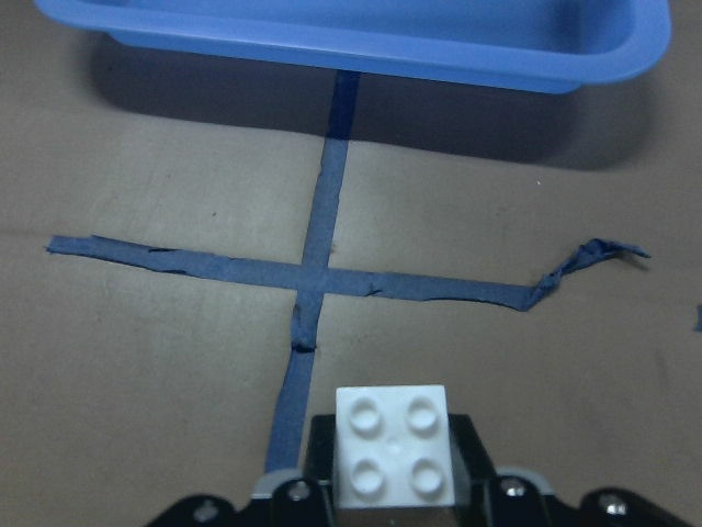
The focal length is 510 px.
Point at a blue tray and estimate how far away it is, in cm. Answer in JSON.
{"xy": [512, 52], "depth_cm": 18.6}
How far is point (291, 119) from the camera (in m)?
0.219
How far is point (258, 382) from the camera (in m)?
0.170
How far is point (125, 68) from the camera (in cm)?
23.4
